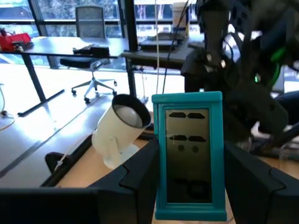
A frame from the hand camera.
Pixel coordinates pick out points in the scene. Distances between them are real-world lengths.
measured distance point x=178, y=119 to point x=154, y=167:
1.1in
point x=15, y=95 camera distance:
119.7in
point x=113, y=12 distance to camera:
127.1in
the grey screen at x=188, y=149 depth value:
3.9in
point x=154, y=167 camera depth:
3.3in
